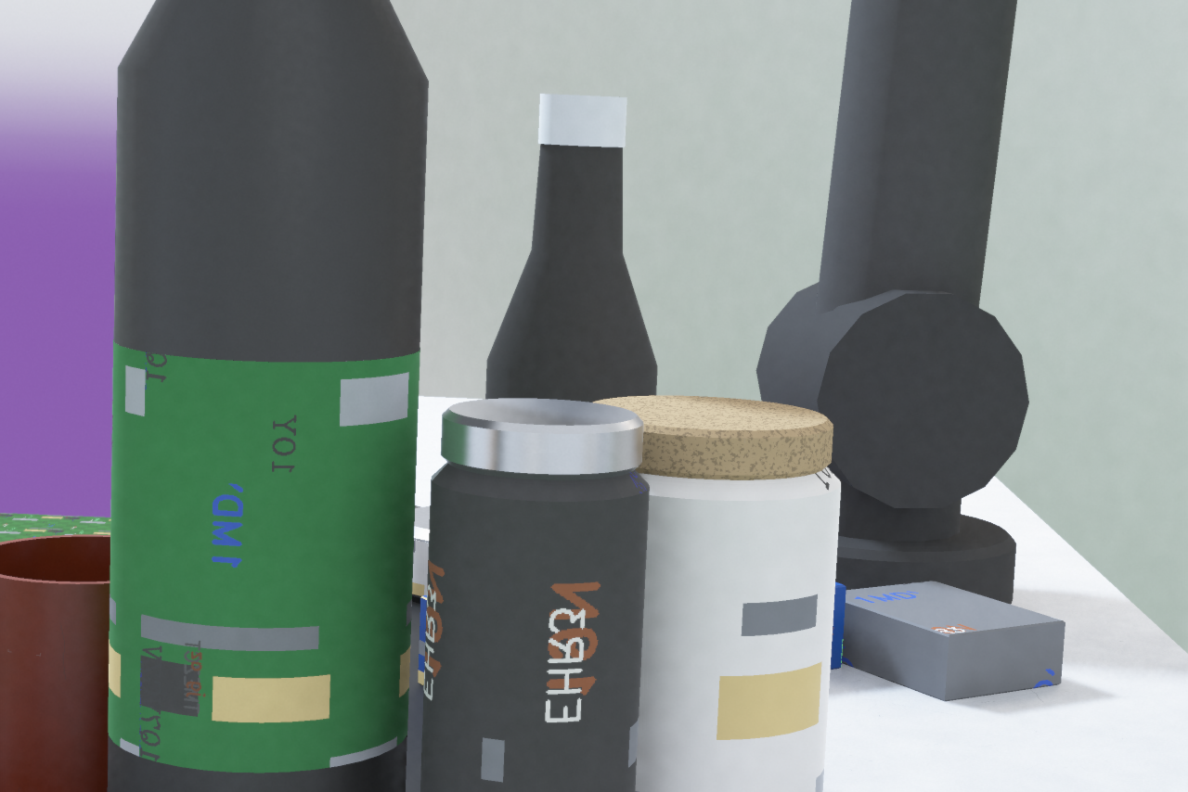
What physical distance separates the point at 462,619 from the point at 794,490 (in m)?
0.114

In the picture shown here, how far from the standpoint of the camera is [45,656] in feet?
2.191

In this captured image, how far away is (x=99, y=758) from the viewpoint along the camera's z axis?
67.4 centimetres

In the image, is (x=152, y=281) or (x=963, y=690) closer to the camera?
(x=152, y=281)

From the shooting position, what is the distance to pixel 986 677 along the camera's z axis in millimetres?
870

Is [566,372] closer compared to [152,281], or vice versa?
[152,281]

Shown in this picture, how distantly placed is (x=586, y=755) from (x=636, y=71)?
471.9 centimetres

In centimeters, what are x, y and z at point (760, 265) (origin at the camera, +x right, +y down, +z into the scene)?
(37.9, -29.7, 492.2)

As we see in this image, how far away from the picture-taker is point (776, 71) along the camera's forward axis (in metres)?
4.851

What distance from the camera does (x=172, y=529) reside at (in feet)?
1.955

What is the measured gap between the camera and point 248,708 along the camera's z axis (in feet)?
1.962

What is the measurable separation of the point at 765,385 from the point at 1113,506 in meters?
3.262

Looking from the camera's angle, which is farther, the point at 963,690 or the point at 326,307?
the point at 963,690

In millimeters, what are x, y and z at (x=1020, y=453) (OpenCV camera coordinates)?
(859, 115, 4358)

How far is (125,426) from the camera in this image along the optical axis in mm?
606

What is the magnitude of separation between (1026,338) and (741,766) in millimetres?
3784

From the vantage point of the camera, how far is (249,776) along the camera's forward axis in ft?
1.971

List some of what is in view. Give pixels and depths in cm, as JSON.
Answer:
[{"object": "box", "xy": [949, 641], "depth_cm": 85.7}]
